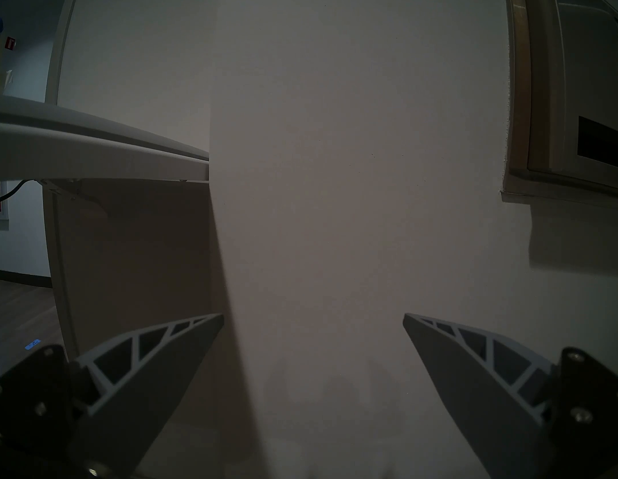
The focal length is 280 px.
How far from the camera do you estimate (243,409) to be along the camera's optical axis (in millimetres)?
295

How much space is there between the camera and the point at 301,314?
0.28 m

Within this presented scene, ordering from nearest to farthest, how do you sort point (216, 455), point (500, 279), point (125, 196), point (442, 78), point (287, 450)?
point (442, 78)
point (500, 279)
point (287, 450)
point (125, 196)
point (216, 455)

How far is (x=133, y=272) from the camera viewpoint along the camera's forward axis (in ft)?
1.35

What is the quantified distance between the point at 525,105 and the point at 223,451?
1.626 ft

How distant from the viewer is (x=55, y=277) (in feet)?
1.32

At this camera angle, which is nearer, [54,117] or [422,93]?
[54,117]

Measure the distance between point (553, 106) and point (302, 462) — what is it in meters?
0.47

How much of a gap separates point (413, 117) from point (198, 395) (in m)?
0.67

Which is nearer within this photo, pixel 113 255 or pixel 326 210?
pixel 326 210

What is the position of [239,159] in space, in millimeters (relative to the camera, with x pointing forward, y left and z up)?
(246, 61, 71)

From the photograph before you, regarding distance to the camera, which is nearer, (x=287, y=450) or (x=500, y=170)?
(x=500, y=170)

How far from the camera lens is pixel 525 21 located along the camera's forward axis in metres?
0.19

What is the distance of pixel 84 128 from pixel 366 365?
0.30 m

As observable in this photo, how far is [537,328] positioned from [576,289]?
0.233ft

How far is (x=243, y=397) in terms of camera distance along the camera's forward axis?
0.29 meters

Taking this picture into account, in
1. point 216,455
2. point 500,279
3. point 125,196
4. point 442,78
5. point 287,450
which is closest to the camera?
point 442,78

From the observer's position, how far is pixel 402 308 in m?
0.28

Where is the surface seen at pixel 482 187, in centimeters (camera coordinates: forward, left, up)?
(25.6, -16.9, 5.1)

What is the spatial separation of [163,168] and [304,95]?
13.6 centimetres

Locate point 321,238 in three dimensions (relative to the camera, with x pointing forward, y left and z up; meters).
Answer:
(0.262, -0.012, 0.001)

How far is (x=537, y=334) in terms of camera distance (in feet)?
0.94

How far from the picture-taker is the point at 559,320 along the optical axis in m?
0.29
